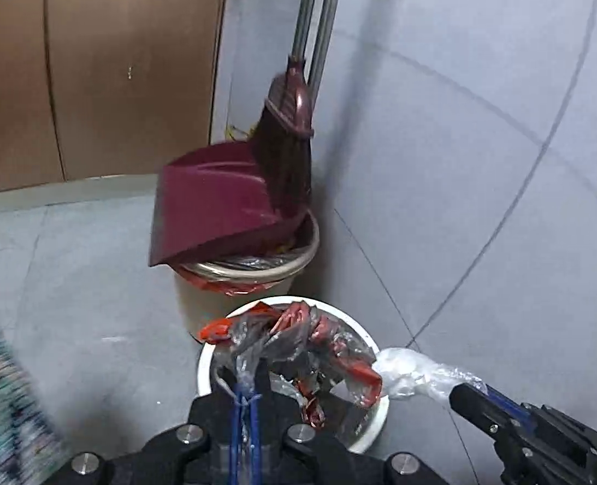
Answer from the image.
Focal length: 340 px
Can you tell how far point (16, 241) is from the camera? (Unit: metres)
In camera coordinates, point (16, 241) has a depth of 0.712 metres.

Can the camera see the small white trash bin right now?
Yes.

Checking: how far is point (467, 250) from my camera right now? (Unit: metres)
Seen from the camera, point (467, 250) lies at a depth of 0.341 metres.

